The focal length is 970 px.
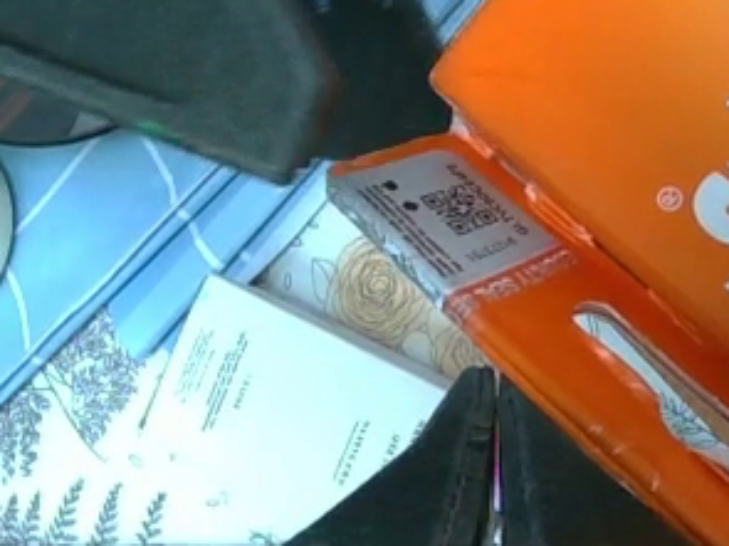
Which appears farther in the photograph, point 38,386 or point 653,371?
point 38,386

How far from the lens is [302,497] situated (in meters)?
0.286

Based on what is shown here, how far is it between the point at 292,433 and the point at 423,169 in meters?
0.189

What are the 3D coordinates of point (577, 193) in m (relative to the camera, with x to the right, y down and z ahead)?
(0.023, -0.008, 0.102)

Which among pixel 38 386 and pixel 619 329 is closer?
pixel 619 329

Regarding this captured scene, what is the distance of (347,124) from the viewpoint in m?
0.172

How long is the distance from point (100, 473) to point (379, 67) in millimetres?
247

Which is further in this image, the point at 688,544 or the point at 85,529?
the point at 85,529

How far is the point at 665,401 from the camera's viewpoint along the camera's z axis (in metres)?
0.095

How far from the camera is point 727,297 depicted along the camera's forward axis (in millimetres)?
93

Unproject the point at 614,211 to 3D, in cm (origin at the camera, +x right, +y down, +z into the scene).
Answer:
(2.6, -0.7, 10.0)

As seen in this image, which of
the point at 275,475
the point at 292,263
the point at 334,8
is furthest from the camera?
the point at 292,263

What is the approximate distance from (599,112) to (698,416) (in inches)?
1.33

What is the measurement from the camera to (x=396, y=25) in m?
0.168

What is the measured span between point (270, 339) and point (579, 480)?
0.692ft

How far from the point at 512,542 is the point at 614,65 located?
0.168ft

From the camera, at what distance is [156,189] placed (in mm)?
366

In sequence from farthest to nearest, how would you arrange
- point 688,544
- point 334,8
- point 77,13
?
1. point 334,8
2. point 77,13
3. point 688,544

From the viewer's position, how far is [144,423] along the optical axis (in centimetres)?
36.2

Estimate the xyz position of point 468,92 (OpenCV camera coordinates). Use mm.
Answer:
(12, -20, 109)

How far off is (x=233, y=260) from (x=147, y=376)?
0.056 meters

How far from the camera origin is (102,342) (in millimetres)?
377

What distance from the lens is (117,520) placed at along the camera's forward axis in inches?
14.25
